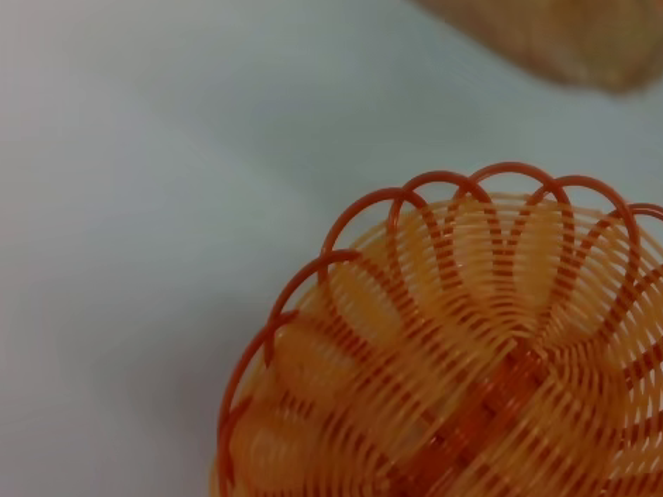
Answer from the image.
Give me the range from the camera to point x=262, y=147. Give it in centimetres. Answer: 35.4 cm or so.
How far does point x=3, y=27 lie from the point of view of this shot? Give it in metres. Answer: Somewhere near 0.382 m.
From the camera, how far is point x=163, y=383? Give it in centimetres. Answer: I'd estimate 27.5 cm.
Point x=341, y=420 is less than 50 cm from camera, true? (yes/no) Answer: Yes.
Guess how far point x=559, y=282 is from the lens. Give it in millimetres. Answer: 299 mm or so.
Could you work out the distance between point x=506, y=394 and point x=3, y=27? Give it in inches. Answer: About 10.5 in.
